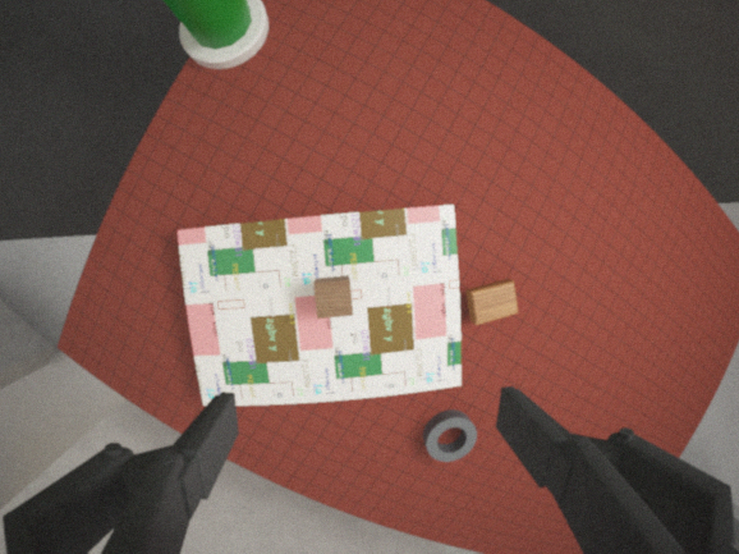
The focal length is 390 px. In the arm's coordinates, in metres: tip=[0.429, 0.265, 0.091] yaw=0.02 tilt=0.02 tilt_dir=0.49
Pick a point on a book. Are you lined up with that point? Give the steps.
Book: at (276, 314)
Where the gripper would land: (348, 304)
Offset right in the picture ≈ -0.061 m
Offset up in the picture ≈ -0.015 m
Picture right, in the arm's axes = (cos(yaw), sin(yaw)) = (cos(0.02), sin(0.02)) = (1.000, 0.020)
Picture up, in the arm's axes = (-sin(yaw), cos(yaw)) = (-0.020, 1.000)
Move = offset right * picture right + offset up * picture up = -0.061 * (1.000, 0.020) + (-0.015) * (-0.020, 1.000) = (-0.061, -0.016) m
Target = tip + move = (0.429, 0.265) + (-0.061, -0.016) = (0.368, 0.249) m
Distance to move = sqrt((-0.061)^2 + (-0.016)^2) = 0.063 m
Lined up (within 0.02 m)? 0.063 >= 0.02, so no
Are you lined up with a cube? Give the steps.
Cube: at (333, 297)
Where the gripper would land: (348, 304)
Offset right in the picture ≈ -0.012 m
Offset up in the picture ≈ 0.005 m
Picture right, in the arm's axes = (cos(yaw), sin(yaw)) = (cos(0.02), sin(0.02)) = (1.000, 0.020)
Picture up, in the arm's axes = (-sin(yaw), cos(yaw)) = (-0.020, 1.000)
Move = offset right * picture right + offset up * picture up = -0.012 * (1.000, 0.020) + 0.005 * (-0.020, 1.000) = (-0.012, 0.005) m
Target = tip + move = (0.429, 0.265) + (-0.012, 0.005) = (0.417, 0.270) m
Distance to move = sqrt((-0.012)^2 + 0.005^2) = 0.013 m
Lined up (within 0.02 m)? 0.013 < 0.02, so yes
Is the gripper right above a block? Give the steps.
Block: at (492, 301)
Where the gripper would land: (348, 304)
Offset right in the picture ≈ 0.140 m
Offset up in the picture ≈ -0.010 m
Picture right, in the arm's axes = (cos(yaw), sin(yaw)) = (cos(0.02), sin(0.02)) = (1.000, 0.020)
Picture up, in the arm's axes = (-sin(yaw), cos(yaw)) = (-0.020, 1.000)
Move = offset right * picture right + offset up * picture up = 0.140 * (1.000, 0.020) + (-0.010) * (-0.020, 1.000) = (0.140, -0.007) m
Target = tip + move = (0.429, 0.265) + (0.140, -0.007) = (0.569, 0.258) m
Distance to move = sqrt(0.140^2 + (-0.007)^2) = 0.140 m
Lined up (within 0.02 m)? 0.140 >= 0.02, so no
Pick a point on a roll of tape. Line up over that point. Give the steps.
Roll of tape: at (453, 447)
Where the gripper would land: (348, 304)
Offset right in the picture ≈ 0.114 m
Offset up in the picture ≈ -0.171 m
Picture right, in the arm's axes = (cos(yaw), sin(yaw)) = (cos(0.02), sin(0.02)) = (1.000, 0.020)
Picture up, in the arm's axes = (-sin(yaw), cos(yaw)) = (-0.020, 1.000)
Move = offset right * picture right + offset up * picture up = 0.114 * (1.000, 0.020) + (-0.171) * (-0.020, 1.000) = (0.117, -0.169) m
Target = tip + move = (0.429, 0.265) + (0.117, -0.169) = (0.546, 0.096) m
Distance to move = sqrt(0.117^2 + (-0.169)^2) = 0.206 m
Lined up before moving (within 0.02 m)? 0.206 >= 0.02, so no
